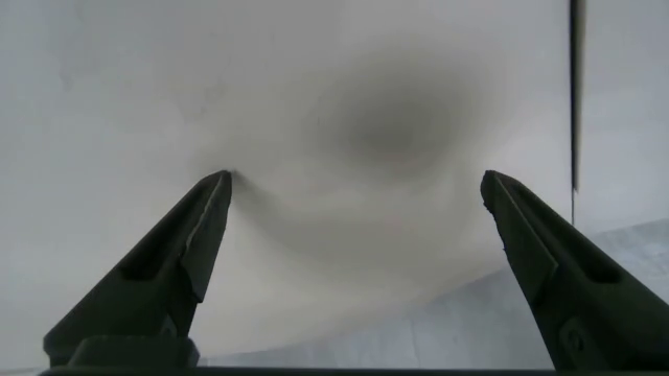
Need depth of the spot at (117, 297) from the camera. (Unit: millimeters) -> 71 millimeters.
